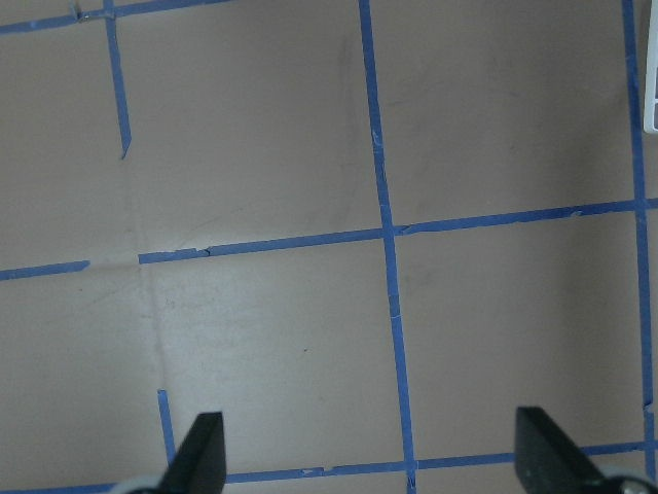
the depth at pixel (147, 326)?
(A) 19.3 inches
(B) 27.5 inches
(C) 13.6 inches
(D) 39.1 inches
(A)
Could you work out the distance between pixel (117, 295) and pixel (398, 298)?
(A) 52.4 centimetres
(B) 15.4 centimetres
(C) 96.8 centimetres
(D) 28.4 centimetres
(D)
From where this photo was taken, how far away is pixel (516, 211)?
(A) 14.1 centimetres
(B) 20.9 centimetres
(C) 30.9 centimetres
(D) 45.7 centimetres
(D)
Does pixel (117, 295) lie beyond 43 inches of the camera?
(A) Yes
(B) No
(B)
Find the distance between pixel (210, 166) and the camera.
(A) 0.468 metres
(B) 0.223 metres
(A)
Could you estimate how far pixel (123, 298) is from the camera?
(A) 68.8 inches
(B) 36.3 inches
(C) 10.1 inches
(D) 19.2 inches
(D)
